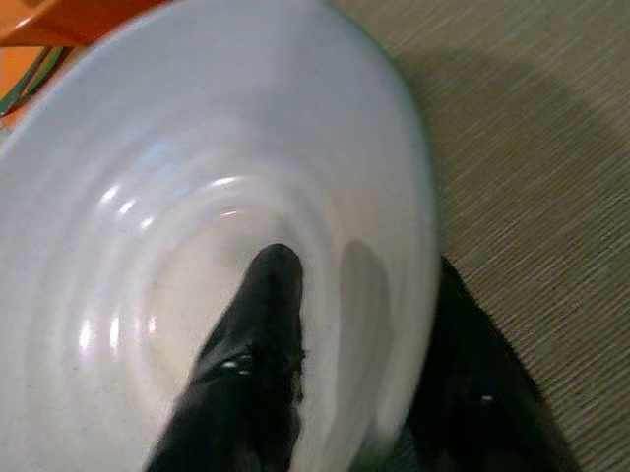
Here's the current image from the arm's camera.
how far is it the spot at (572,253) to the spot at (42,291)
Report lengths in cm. 16.6
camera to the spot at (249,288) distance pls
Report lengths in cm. 8.0
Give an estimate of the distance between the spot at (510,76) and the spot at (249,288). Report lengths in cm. 10.4
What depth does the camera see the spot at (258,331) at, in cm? 6.7
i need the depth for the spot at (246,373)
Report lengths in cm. 6.2
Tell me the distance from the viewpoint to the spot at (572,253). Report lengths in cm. 9.7
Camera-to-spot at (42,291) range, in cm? 14.1
